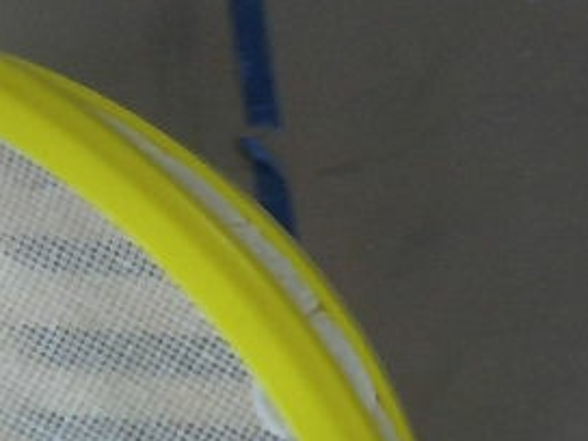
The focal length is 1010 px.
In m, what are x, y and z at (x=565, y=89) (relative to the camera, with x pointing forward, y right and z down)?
(0.290, 0.077, -0.037)

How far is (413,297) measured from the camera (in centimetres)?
29.2

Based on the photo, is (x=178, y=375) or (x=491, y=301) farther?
(x=491, y=301)

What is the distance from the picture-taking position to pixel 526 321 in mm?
287

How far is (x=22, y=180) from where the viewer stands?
153 mm

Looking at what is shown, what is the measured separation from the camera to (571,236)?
28.7cm

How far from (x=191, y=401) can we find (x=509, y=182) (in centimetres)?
16.3

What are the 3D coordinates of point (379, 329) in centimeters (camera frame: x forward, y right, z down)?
(29.2, 2.5, 3.2)

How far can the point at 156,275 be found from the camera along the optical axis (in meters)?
0.15

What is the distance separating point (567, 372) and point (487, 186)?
0.06m

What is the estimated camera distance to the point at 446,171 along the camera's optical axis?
29.3cm

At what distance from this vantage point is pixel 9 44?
0.31 meters

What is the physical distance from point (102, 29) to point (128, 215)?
0.645 ft

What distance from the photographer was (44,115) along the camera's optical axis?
123mm

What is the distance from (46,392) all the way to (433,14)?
0.18 m

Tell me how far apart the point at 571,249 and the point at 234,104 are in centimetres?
10.7

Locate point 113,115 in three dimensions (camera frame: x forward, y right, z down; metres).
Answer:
(0.139, -0.024, -0.014)

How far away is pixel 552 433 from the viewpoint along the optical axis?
0.28 metres

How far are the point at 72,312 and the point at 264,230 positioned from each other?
0.115 feet
